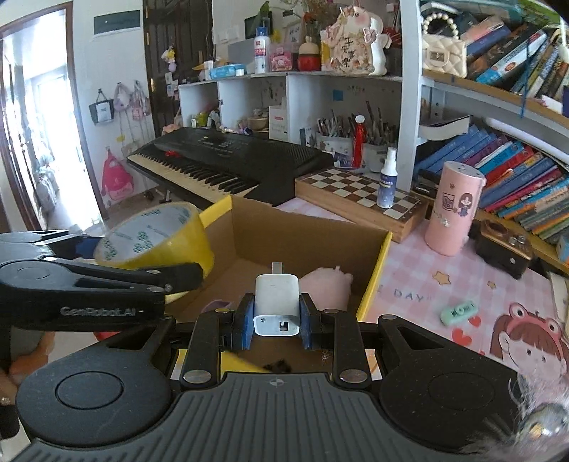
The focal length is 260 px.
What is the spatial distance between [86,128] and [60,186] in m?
0.761

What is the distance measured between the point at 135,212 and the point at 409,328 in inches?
98.09

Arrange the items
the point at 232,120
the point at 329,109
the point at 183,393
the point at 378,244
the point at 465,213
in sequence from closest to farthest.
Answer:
the point at 183,393
the point at 378,244
the point at 465,213
the point at 329,109
the point at 232,120

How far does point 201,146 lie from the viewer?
92.7 cm

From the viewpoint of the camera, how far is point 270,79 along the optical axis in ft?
3.421

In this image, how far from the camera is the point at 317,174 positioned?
2.069ft

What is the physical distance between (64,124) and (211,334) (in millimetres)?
2802

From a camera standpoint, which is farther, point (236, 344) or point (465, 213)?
point (465, 213)

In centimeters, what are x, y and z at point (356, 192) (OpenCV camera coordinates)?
(17.5, -9.3, 54.4)

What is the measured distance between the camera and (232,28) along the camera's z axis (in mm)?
1040

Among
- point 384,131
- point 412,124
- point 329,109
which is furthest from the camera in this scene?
point 329,109

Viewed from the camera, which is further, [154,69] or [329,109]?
[154,69]

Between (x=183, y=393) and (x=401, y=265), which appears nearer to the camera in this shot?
(x=183, y=393)

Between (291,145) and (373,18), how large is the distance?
1.503 ft

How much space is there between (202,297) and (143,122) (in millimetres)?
2331

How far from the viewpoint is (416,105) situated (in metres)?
0.444

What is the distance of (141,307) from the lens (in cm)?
10.6

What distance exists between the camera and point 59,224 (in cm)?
213.6

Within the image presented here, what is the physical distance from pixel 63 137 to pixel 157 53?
1188 mm

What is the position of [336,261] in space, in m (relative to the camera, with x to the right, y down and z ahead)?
(0.082, 0.033, 0.340)

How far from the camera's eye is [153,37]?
5.279 ft

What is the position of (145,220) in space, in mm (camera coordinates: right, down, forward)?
(-114, -14, 217)

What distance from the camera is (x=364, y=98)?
0.786 meters
